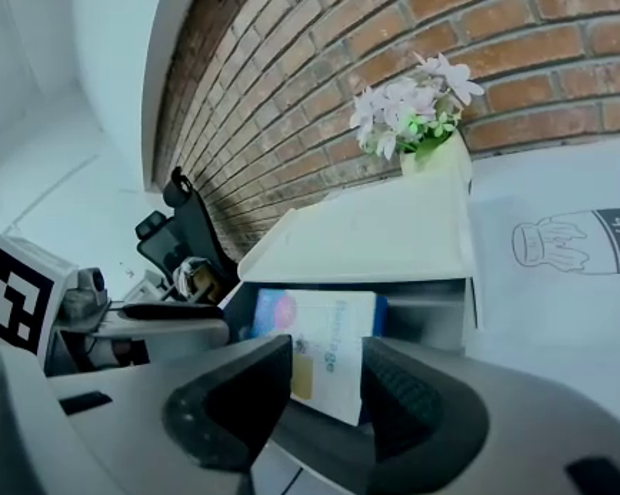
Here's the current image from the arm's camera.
Checking the spot at pixel column 467, row 270 against the spot at pixel column 323, row 224, the farther from the camera turns out to be the spot at pixel column 323, row 224.
The Euclidean distance from the spot at pixel column 472, row 141 to the spot at pixel column 367, row 198 measures 0.26 m.
The picture puts the spot at pixel column 439, row 238 at a depth of 0.13 m.
distance from the spot at pixel column 476, row 223 to the spot at pixel column 439, row 238 is roughly 0.14 m
In the real scene, the spot at pixel column 467, row 270 and the spot at pixel column 205, row 196 are separated by 1.46 m, point to point.
Out of the spot at pixel column 472, row 141 and the spot at pixel column 205, row 196, the one further from the camera is the spot at pixel column 205, row 196.
